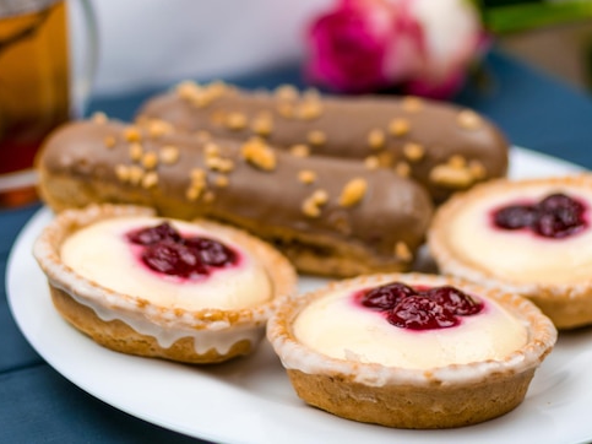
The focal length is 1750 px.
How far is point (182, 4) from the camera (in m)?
0.796
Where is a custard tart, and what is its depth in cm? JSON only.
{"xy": [409, 350], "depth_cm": 46.9}
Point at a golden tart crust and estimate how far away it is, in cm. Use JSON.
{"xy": [412, 384], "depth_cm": 45.8}
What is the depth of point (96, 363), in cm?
49.1
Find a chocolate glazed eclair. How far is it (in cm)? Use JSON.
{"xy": [243, 190], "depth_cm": 56.4}
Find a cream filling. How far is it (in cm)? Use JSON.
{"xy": [401, 344], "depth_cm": 47.1}
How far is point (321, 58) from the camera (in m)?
0.730
